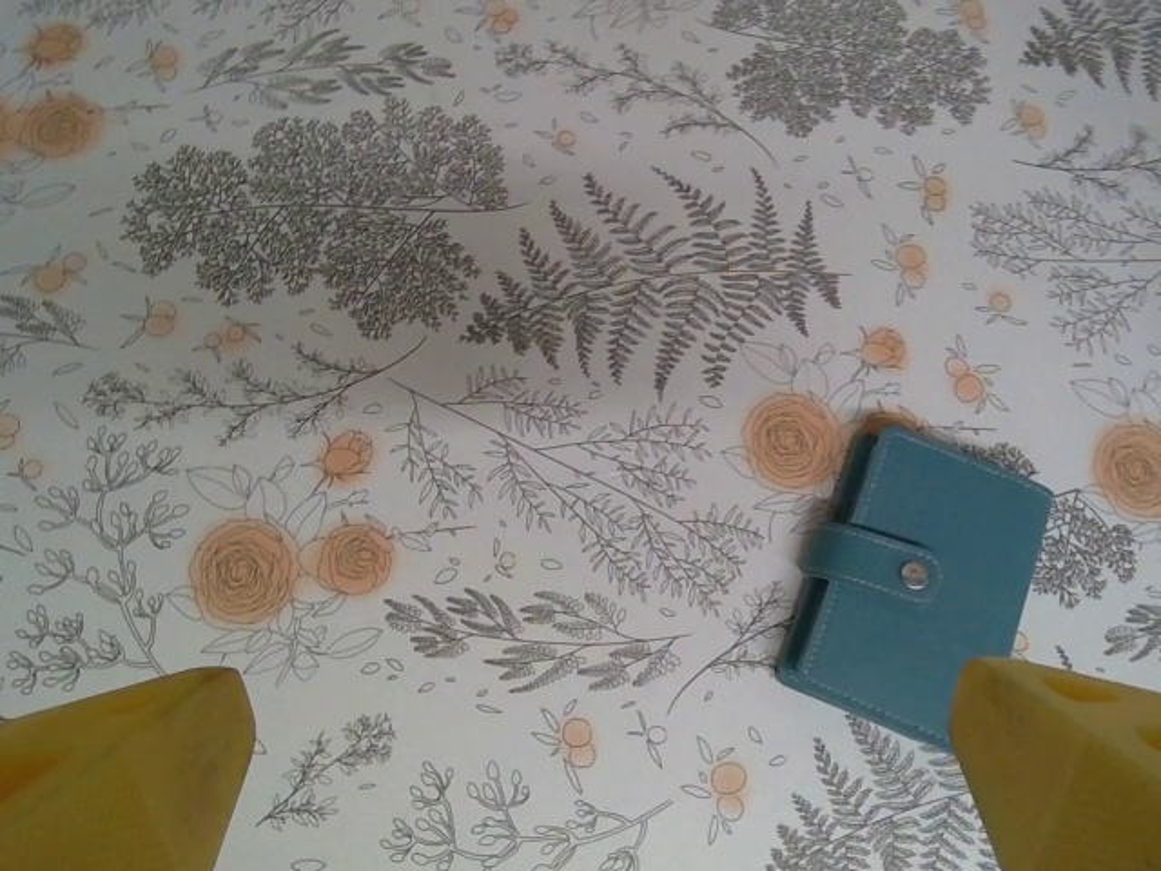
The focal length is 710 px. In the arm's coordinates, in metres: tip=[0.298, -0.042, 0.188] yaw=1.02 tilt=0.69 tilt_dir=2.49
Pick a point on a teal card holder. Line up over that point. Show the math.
Teal card holder: pixel (917, 572)
Where the gripper would land: (560, 638)
Gap right in the image ~ 0.127 m
Gap up in the image ~ 0.021 m
Image right, in the arm's axes = (cos(yaw), sin(yaw)) = (cos(1.02), sin(1.02)) = (0.523, 0.852)
Image up, in the arm's axes = (-sin(yaw), cos(yaw)) = (-0.852, 0.523)
Move = gap right * image right + gap up * image up = 0.127 * (0.523, 0.852) + 0.021 * (-0.852, 0.523) = (0.049, 0.119) m
Goal = tip + move = (0.298, -0.042) + (0.049, 0.119) = (0.347, 0.077) m
Length of the move = sqrt(0.049**2 + 0.119**2) = 0.129 m
Already lined up (within 0.02 m)? 0.129 >= 0.02, so no
